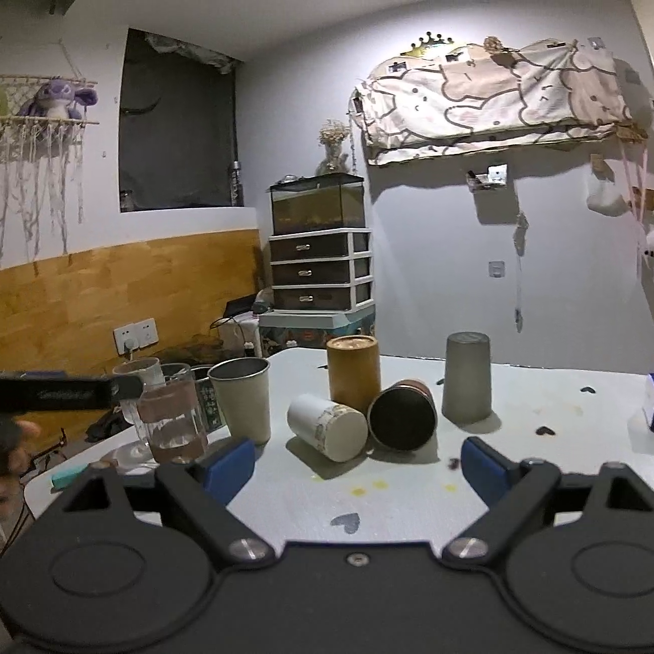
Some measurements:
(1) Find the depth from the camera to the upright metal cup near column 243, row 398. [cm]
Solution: 45.2
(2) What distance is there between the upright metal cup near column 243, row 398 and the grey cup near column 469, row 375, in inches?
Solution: 11.8
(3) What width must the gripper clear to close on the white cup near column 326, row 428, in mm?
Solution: 60
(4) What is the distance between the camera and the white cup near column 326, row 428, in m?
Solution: 0.412
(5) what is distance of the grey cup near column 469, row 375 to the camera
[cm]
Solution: 49.3
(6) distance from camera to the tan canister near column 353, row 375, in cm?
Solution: 47.6
